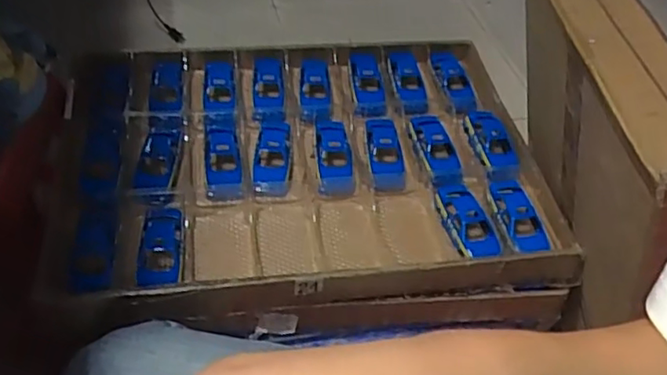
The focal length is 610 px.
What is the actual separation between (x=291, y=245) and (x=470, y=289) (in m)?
0.234

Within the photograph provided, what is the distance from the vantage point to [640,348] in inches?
10.89

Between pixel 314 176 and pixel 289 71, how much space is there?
0.205 metres

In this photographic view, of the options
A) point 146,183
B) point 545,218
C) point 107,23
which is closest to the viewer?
point 146,183

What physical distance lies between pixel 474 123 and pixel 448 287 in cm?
30.8

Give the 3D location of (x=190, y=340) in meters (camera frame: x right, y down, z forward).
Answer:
(-0.122, 0.131, 0.523)

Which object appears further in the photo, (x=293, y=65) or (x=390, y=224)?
(x=293, y=65)

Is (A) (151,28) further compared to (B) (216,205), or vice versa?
(A) (151,28)

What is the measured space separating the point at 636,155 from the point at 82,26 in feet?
4.712

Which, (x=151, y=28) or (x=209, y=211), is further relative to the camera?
(x=151, y=28)

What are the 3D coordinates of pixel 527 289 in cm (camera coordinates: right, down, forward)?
(24.8, 13.0, 78.4)

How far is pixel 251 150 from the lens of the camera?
90.4 centimetres

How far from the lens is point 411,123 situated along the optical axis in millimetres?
952

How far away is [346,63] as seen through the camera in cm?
102.9

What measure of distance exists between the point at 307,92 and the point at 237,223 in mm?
283

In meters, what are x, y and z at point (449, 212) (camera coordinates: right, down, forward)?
(0.157, 0.035, 0.835)

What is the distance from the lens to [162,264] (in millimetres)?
762

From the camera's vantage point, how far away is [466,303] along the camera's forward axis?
0.785 metres

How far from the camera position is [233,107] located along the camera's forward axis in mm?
895

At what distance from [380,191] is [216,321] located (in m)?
0.292

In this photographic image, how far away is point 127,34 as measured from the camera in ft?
5.351

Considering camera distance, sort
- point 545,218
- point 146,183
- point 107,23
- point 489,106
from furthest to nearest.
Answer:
point 107,23
point 489,106
point 545,218
point 146,183

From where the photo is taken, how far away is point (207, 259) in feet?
2.592
